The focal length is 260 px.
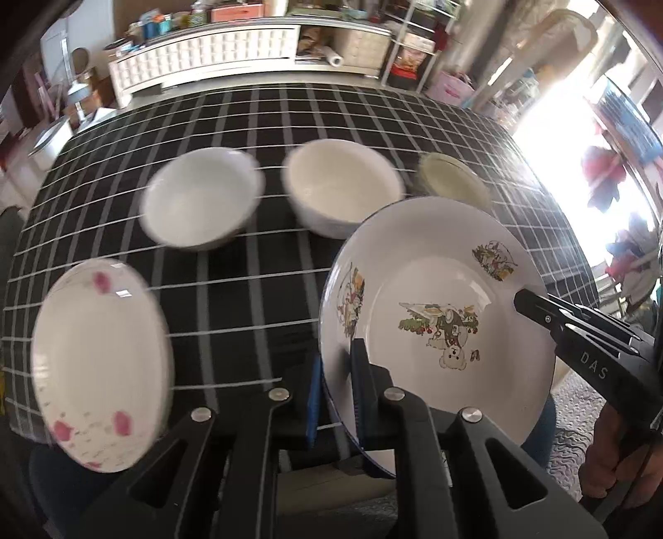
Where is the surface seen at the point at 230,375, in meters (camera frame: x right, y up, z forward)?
(-0.088, -0.081, 0.187)

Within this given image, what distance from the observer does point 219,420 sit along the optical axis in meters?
0.065

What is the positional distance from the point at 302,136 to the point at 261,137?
0.058 metres

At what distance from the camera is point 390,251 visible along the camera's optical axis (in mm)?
146

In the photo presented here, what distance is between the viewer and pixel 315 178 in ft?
0.815

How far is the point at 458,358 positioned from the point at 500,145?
59.7cm

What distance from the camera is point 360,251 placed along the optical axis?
13.1 centimetres

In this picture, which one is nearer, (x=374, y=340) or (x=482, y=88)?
(x=374, y=340)

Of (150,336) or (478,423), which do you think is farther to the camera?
(150,336)

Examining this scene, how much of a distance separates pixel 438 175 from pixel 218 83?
1.538m

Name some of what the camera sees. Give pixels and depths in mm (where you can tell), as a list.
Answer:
- checked tablecloth (257, 290): 221 mm
- pink-flower plate (100, 365)
- white cartoon-print plate (435, 290): 155 mm

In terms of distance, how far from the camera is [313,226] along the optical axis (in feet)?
0.721

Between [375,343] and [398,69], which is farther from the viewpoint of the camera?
[398,69]

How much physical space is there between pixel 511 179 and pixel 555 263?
0.637 feet

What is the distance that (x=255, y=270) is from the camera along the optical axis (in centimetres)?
22.8

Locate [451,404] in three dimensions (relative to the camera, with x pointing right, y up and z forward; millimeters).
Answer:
(73, -80, 135)

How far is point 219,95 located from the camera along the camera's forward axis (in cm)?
33.9

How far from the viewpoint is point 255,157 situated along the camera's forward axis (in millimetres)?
286
